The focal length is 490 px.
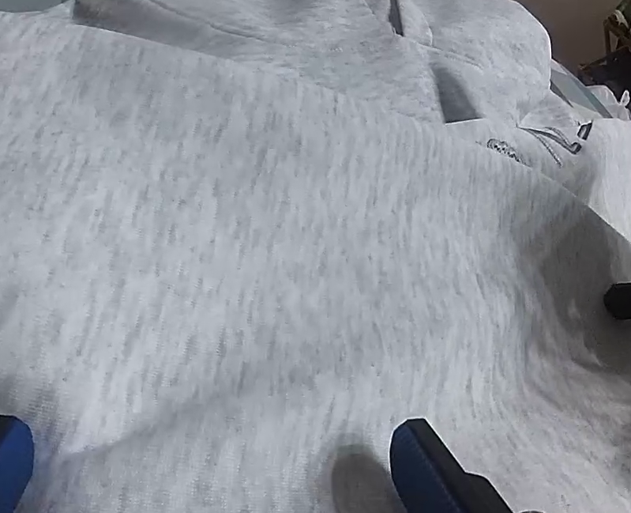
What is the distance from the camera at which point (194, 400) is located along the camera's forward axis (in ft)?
0.344

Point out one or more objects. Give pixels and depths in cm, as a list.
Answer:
- light grey hoodie [148,228]: 12.0 cm

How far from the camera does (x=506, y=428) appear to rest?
133mm

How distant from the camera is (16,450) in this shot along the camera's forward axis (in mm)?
78

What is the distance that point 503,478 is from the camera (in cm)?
11.9

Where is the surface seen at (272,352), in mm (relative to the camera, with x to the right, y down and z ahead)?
(-10, 24, 117)

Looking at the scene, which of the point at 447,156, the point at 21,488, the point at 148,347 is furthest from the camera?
the point at 447,156

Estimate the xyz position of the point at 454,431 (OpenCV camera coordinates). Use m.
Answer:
(0.041, 0.047, 0.126)

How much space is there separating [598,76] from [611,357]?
58.01 inches

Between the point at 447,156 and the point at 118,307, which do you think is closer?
the point at 118,307

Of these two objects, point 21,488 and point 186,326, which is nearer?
point 21,488

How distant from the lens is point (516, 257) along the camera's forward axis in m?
0.165

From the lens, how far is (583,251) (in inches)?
6.67

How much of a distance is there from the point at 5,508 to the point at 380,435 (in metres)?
0.088

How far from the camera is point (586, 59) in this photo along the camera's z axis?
1.476 m

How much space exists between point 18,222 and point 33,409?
48 millimetres

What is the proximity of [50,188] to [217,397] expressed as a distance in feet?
0.229

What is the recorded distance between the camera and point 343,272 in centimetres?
13.6
